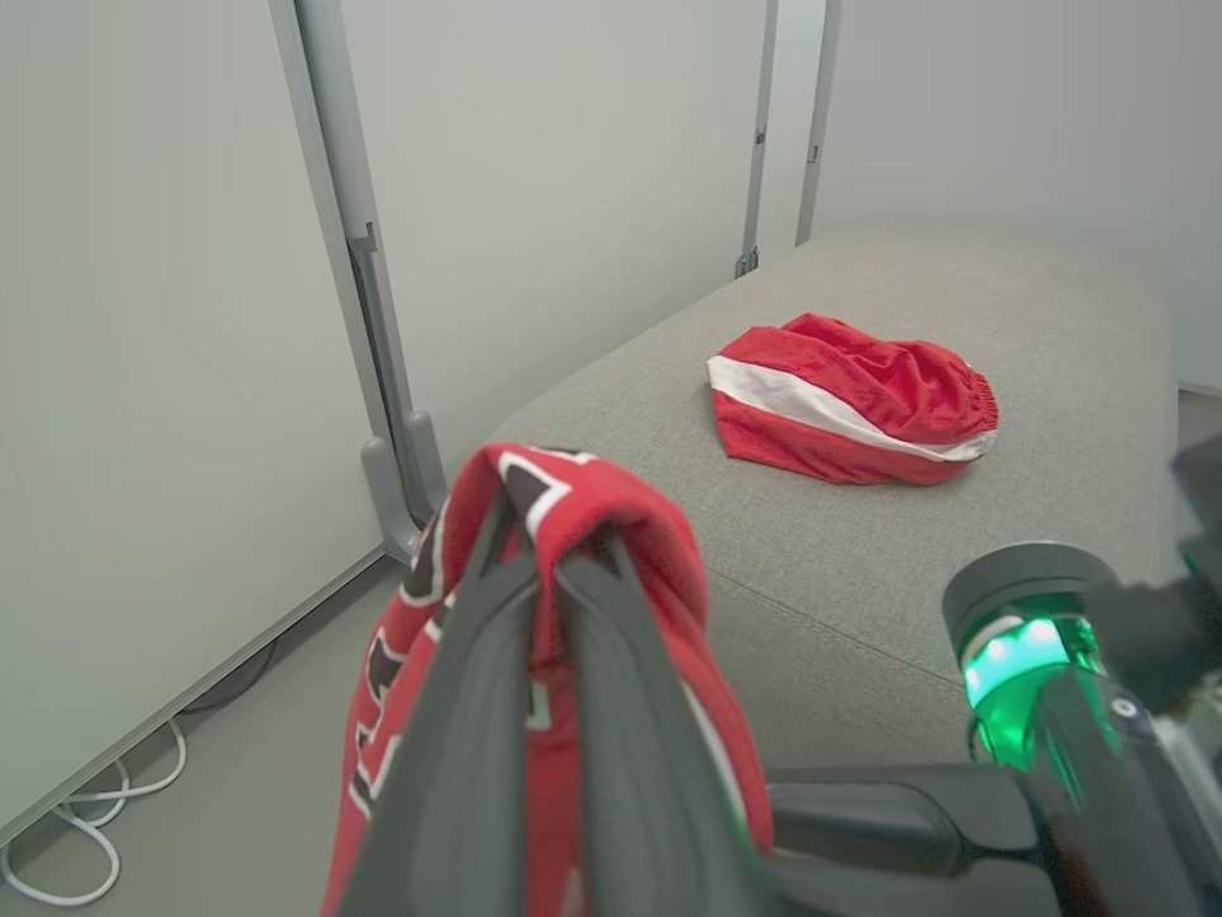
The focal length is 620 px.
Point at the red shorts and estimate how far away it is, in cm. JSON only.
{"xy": [848, 401], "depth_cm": 46.5}
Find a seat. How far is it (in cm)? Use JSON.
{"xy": [1027, 333], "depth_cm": 66.7}
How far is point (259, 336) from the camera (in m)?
0.65
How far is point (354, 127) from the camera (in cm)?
66.7
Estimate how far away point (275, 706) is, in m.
0.76
